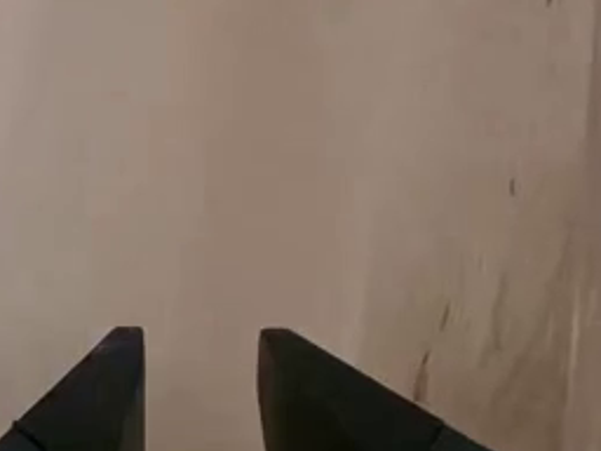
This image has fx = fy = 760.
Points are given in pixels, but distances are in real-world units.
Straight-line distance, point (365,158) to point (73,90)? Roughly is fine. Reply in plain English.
About 64 millimetres.
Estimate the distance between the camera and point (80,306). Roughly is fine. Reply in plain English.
Point (80,306) sits about 146 millimetres away.
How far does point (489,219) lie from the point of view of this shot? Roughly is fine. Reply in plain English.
176 millimetres, roughly.
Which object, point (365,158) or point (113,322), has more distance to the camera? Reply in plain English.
Point (365,158), it's more distant.
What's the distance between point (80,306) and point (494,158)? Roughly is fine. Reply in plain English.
Somewhere around 96 millimetres.
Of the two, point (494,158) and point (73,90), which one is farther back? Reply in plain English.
It's point (494,158).
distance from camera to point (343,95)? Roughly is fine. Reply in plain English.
I'd say 174 millimetres.
